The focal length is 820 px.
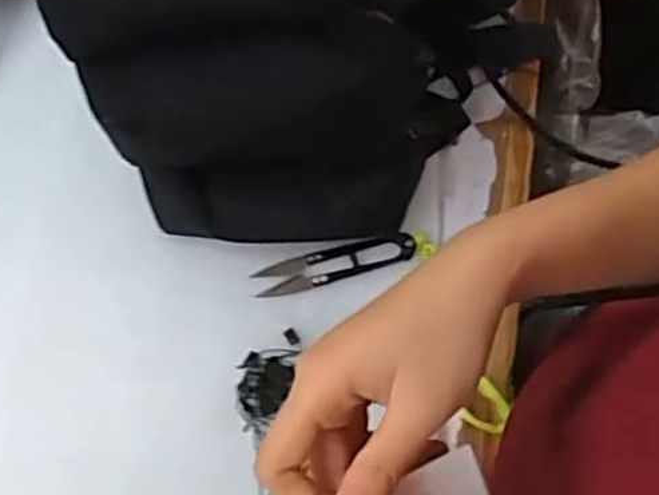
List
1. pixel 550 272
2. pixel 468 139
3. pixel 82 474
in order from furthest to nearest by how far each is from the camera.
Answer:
pixel 468 139, pixel 82 474, pixel 550 272

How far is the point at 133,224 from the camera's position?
525mm

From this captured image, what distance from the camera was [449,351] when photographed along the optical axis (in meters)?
0.316

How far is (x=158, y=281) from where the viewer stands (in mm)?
509

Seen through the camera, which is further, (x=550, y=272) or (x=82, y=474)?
(x=82, y=474)

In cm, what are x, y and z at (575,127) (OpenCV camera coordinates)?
(22.1, -10.7, 74.5)

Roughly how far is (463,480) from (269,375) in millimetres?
178

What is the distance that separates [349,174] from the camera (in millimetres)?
492

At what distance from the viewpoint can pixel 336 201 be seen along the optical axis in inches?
19.39

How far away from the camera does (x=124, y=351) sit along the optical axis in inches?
19.30

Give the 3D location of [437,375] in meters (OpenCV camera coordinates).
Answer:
(0.041, 0.049, 0.314)

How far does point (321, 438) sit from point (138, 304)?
20.9cm

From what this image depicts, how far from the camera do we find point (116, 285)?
1.664ft

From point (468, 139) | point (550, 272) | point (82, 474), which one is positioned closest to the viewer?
point (550, 272)

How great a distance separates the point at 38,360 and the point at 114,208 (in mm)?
108

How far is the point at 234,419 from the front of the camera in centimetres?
47.5

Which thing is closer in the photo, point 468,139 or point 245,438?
point 245,438

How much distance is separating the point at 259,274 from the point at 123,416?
11.7cm

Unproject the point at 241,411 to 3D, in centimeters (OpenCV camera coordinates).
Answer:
(-5.1, 9.5, 47.2)

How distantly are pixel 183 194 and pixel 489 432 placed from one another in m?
0.231

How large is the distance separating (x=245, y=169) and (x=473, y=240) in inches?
6.90

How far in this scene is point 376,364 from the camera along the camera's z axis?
317 millimetres
